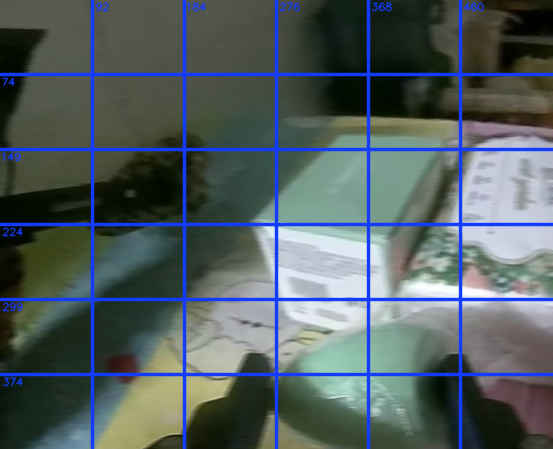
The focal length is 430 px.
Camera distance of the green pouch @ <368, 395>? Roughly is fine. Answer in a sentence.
That's 10 centimetres.
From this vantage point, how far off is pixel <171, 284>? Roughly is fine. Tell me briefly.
28 centimetres.
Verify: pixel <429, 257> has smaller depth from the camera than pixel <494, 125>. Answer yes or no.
yes
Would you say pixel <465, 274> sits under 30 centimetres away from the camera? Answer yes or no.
yes
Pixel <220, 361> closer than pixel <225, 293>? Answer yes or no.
yes
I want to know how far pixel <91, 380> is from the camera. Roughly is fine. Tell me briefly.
Somewhere near 23 centimetres.
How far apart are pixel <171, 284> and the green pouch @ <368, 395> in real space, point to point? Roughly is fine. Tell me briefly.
Around 20 centimetres, point to point.
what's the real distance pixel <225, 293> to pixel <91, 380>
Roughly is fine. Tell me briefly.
Somewhere around 10 centimetres.
